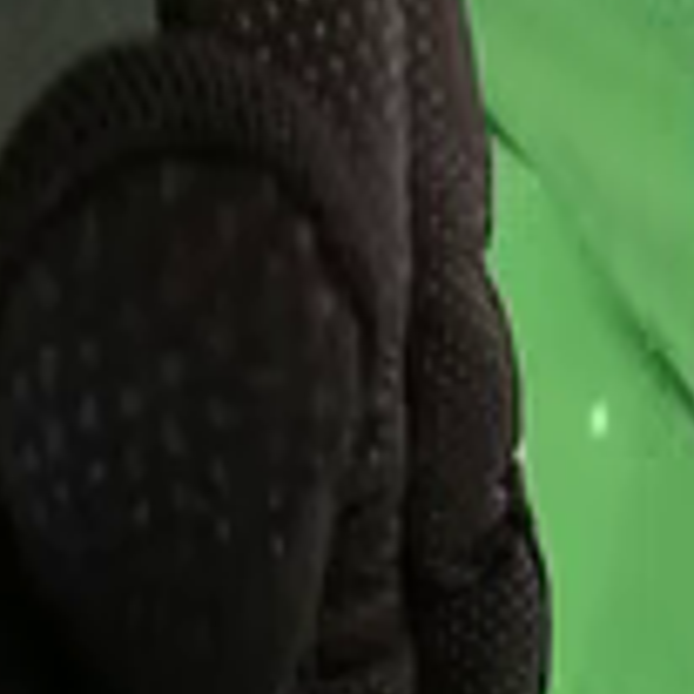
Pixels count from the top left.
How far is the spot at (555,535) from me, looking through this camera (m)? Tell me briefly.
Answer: It's 1.30 metres away.
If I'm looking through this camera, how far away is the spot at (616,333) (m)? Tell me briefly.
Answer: Estimated at 1.36 metres.
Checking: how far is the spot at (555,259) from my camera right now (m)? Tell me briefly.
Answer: About 1.35 metres.
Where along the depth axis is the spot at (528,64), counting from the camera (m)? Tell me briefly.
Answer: Estimated at 1.34 metres.
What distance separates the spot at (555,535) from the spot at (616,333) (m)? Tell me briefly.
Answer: Just about 0.22 metres.
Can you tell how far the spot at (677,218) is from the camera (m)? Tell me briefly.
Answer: That's 1.35 metres.
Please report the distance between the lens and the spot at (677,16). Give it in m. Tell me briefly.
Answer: I'd say 1.38 metres.
